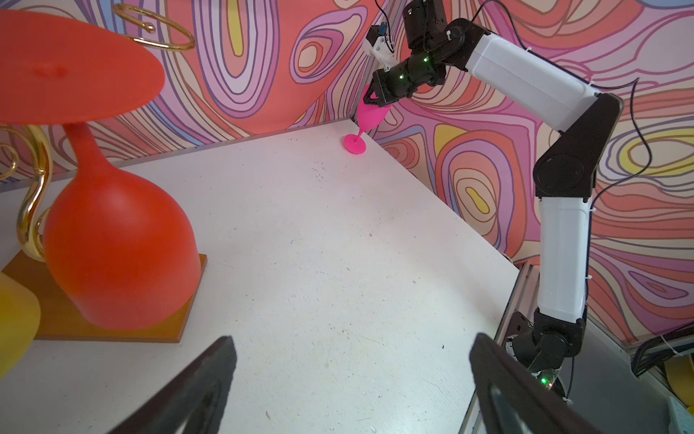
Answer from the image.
Depth comparison of pixel (572, 165) and pixel (243, 252): the farther is pixel (243, 252).
Depth comparison of pixel (620, 49) and pixel (317, 416): the farther is pixel (620, 49).
Depth comparison of pixel (194, 30) and pixel (549, 113): the farther is pixel (194, 30).
The camera sees pixel (169, 403) at a depth of 6.3 cm.
The Euclidean distance from pixel (169, 403) to pixel (243, 252) measures 40.3 cm.
